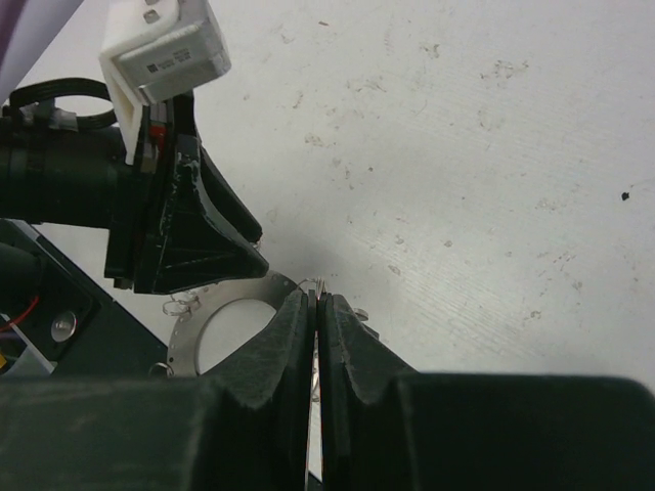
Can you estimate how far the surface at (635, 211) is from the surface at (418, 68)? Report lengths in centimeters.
21.1cm
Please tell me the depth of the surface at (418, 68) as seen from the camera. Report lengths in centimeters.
39.9cm
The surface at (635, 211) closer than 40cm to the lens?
yes
